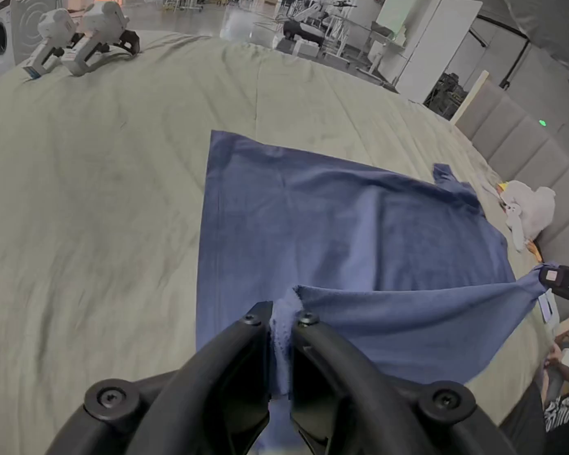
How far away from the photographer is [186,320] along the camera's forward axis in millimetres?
176

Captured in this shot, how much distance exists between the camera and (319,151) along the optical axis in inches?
14.70

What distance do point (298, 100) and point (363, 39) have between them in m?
5.02

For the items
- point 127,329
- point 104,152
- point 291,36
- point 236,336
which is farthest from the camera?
point 291,36

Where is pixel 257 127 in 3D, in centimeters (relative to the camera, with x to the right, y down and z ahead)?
(-4.4, -16.7, 36.0)

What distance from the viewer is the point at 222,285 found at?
202 mm

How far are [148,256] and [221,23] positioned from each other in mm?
4584

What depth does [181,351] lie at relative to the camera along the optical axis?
0.16 meters

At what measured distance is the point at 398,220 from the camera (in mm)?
331

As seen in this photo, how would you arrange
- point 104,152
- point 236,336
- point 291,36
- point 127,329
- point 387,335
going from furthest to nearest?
point 291,36 > point 104,152 > point 387,335 > point 127,329 > point 236,336

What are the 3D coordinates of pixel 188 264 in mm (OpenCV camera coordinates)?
(-89, 36, 204)

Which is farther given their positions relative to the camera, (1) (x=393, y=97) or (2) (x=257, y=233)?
(1) (x=393, y=97)

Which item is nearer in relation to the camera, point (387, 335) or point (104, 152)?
point (387, 335)

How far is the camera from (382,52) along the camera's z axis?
309.3 cm

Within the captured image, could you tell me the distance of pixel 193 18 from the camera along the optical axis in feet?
9.19

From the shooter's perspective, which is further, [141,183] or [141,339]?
[141,183]

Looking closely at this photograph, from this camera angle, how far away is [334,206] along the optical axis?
30.3 cm

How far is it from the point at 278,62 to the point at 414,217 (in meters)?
0.63

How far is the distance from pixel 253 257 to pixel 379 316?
0.454 ft

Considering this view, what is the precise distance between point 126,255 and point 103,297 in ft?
0.15

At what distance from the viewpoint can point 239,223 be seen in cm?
24.3

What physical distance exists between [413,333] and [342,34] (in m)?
5.05

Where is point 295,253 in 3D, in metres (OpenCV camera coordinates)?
(0.012, 0.027, 0.245)
